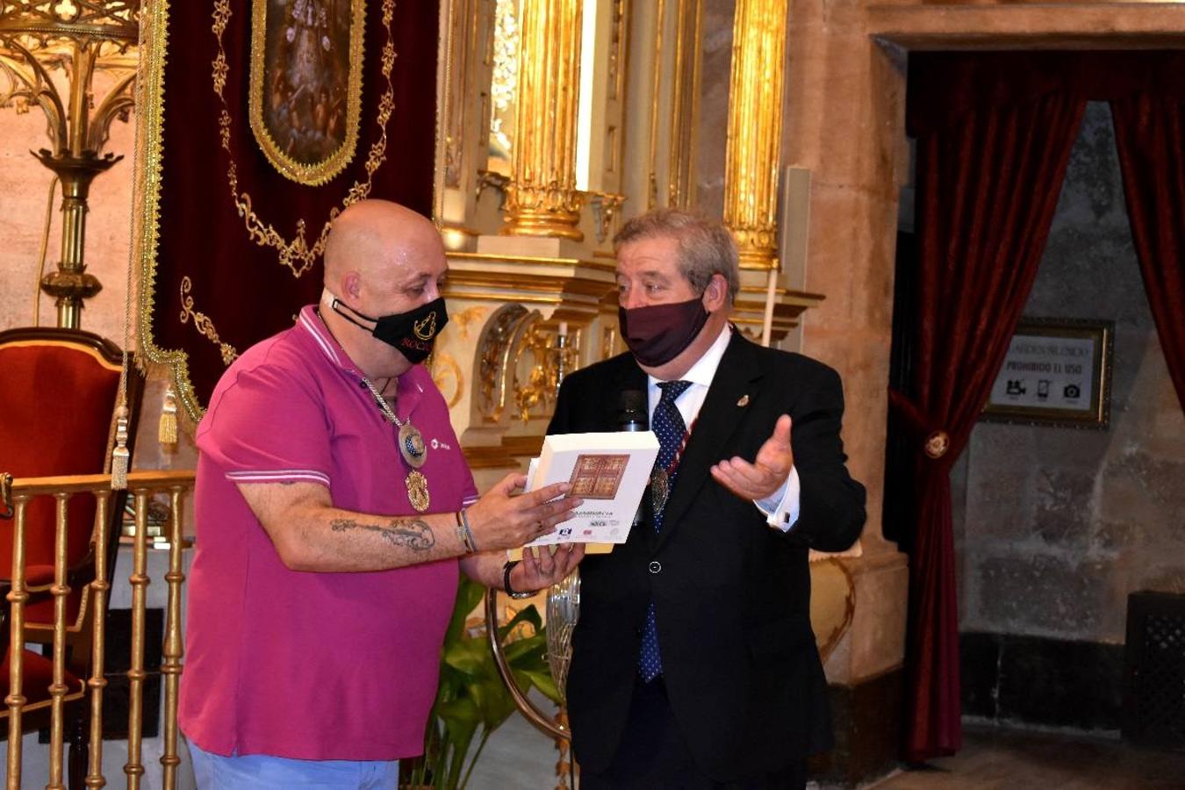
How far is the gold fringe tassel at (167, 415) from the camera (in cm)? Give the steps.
Edge pixels: (168, 385), (168, 446)
Physical span: about 12.7 cm
Span in pixels = 446 - 385 = 61 px
Focal length: about 1790 px
Depth = focal length * physical span / span in pixels = 1790 * 12.7 / 61 = 372.7 cm
